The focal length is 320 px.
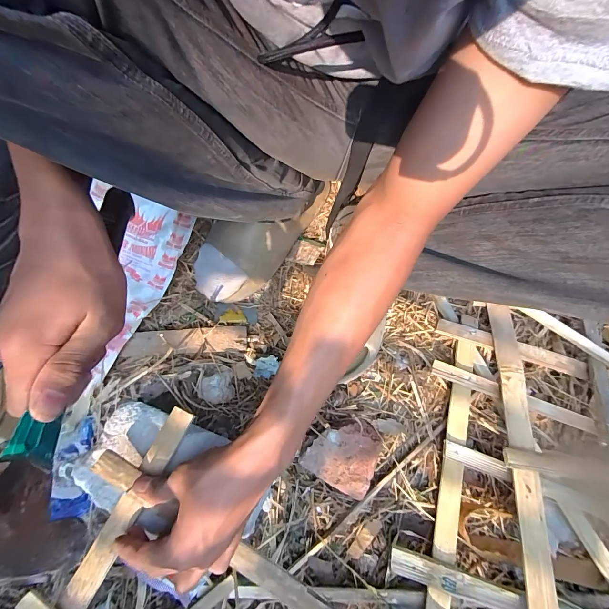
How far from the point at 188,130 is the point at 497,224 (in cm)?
25.6

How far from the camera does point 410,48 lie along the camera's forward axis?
0.159 metres

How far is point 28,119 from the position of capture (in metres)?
0.180

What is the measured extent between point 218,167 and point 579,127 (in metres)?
0.280

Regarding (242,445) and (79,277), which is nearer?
(79,277)

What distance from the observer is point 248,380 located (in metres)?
0.428

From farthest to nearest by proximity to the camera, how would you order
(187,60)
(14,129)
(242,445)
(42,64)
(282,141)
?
(282,141)
(242,445)
(187,60)
(14,129)
(42,64)

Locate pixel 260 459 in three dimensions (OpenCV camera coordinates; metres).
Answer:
(-0.035, 0.124, 0.254)

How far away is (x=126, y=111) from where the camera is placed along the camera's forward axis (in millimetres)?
192

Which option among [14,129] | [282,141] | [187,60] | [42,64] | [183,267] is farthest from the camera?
[183,267]

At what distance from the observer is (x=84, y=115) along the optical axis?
18.4 centimetres

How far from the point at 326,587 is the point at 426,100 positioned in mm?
456

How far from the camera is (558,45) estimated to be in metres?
0.143

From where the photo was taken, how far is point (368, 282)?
10.53 inches

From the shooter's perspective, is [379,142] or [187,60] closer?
[187,60]

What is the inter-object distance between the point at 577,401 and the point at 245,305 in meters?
0.464

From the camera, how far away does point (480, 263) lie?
11.57 inches

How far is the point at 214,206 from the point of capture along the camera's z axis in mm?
317

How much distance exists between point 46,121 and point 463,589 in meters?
0.510

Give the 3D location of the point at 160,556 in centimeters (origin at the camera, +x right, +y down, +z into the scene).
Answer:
(-11.3, 19.8, 24.9)

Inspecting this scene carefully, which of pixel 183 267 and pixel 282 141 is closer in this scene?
pixel 282 141

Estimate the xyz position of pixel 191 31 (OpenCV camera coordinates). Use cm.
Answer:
(-7.0, -17.0, 19.7)

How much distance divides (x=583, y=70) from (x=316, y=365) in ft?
0.760
